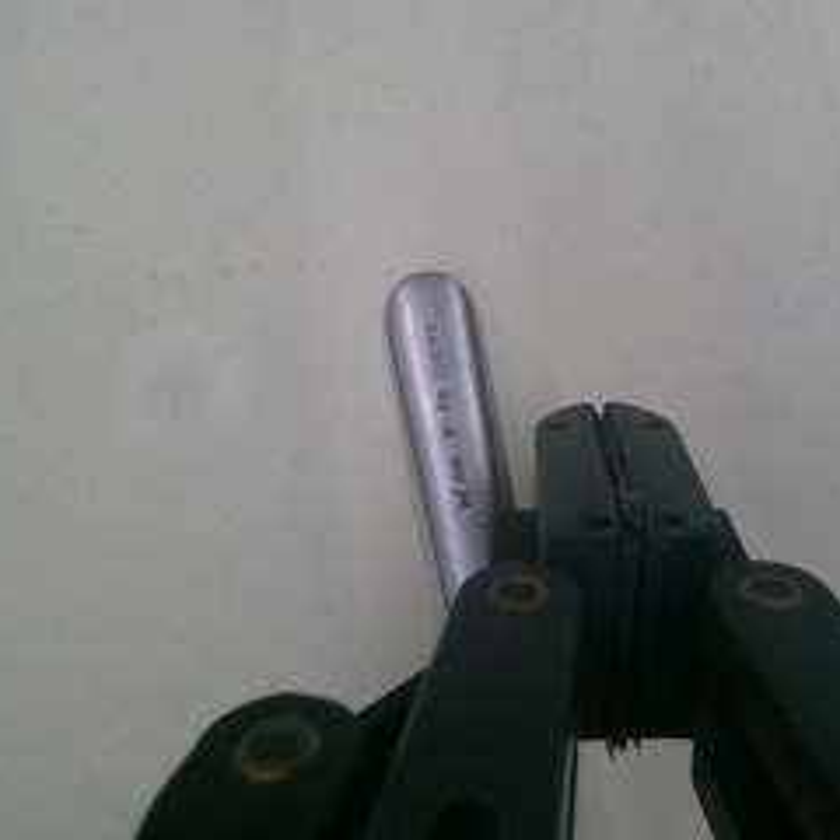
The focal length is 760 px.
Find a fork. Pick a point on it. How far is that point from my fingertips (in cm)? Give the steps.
Where the fingertips would meet: pixel (593, 478), depth ~ 11.2 cm
Fork: pixel (449, 428), depth ~ 12.3 cm
Ahead = object depth - fingertip depth = 12.3 - 11.2 = 1.1 cm
Right of the fingertips ~ -2.2 cm
Down from the fingertips ~ -0.7 cm
Distance = sqrt(ahead**2 + right**2 + down**2) = sqrt(1.1**2 + (-2.2)**2 + (-0.7)**2) = 2.6 cm
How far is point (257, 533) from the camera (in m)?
0.120
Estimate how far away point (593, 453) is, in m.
0.088
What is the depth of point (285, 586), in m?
0.119
